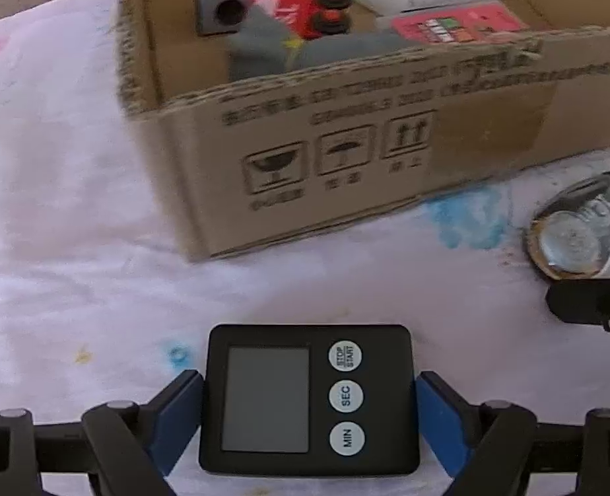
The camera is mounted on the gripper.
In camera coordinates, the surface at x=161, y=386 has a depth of 159 millimeters.
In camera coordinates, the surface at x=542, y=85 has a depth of 163 millimeters.
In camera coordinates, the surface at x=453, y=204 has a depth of 202 millimeters.
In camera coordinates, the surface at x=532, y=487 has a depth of 135 millimeters.
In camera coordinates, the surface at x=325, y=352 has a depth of 149 millimeters.
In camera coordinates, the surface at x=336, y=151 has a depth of 159 millimeters.
